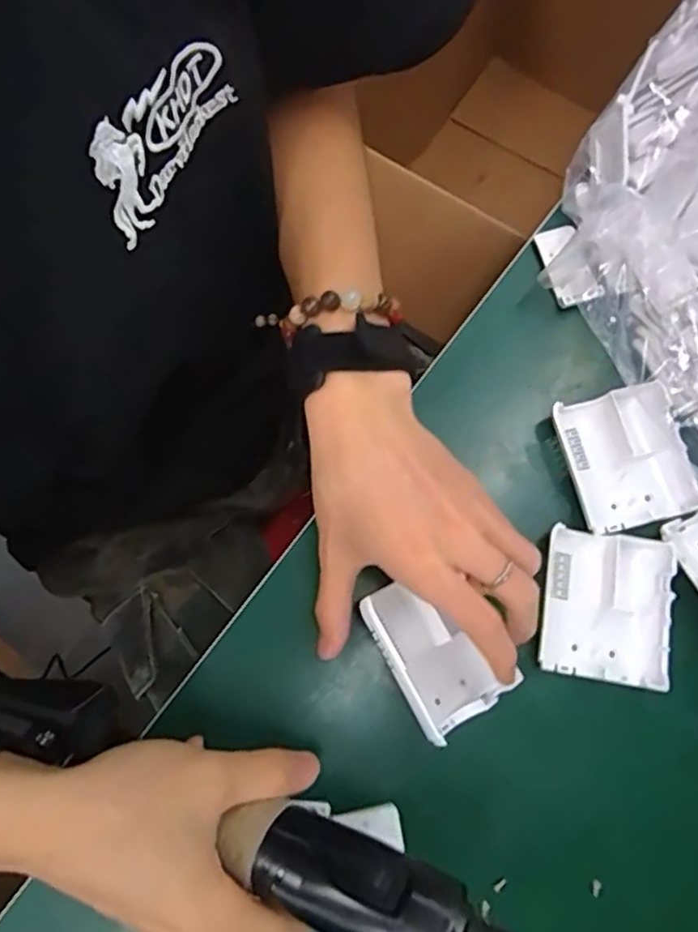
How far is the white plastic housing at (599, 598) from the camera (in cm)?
34.6
